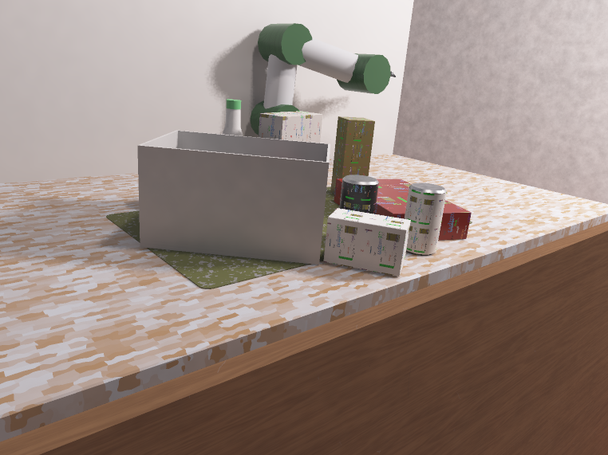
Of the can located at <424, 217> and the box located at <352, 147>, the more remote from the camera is the box.
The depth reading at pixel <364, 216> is 32 in.
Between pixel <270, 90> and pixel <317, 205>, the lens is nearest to pixel <317, 205>.
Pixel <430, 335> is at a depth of 18 in.
